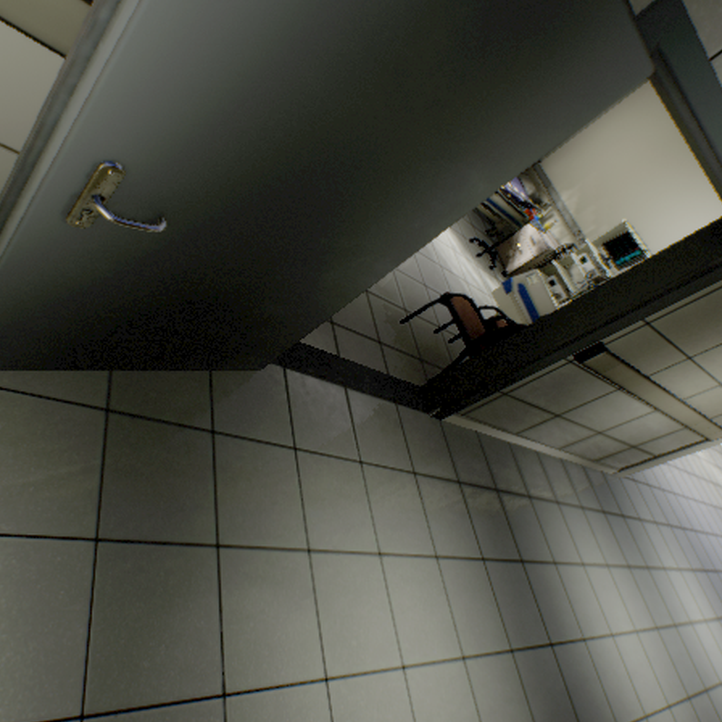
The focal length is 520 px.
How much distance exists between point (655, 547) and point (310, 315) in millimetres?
5472

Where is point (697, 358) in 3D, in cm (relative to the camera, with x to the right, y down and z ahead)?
(231, -3, 393)

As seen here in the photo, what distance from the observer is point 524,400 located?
13.2ft

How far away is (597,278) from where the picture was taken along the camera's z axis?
6.40 metres

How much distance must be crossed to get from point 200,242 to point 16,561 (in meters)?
1.15

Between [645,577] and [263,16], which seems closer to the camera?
[263,16]

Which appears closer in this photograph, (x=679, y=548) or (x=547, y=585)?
(x=547, y=585)

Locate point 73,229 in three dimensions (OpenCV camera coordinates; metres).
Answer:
(-0.75, -0.34, 1.24)

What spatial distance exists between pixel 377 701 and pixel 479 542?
1428mm

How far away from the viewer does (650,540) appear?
6059mm

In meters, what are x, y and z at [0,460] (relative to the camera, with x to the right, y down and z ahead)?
(-1.21, 0.33, 1.61)

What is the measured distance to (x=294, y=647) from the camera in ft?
7.01

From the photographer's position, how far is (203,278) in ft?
5.54

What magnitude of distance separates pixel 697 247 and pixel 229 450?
265 cm

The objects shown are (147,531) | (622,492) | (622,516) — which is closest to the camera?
(147,531)

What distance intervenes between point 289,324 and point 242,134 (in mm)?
1186

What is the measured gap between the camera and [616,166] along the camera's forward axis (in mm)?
7134

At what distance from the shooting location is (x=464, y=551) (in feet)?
11.1

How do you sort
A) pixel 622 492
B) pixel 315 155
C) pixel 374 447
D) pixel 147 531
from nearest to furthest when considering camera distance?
pixel 315 155 → pixel 147 531 → pixel 374 447 → pixel 622 492

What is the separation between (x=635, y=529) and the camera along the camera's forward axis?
5905 mm

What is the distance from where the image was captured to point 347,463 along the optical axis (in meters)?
2.93

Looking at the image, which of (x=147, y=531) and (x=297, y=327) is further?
(x=297, y=327)

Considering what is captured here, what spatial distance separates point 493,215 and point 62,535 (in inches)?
281
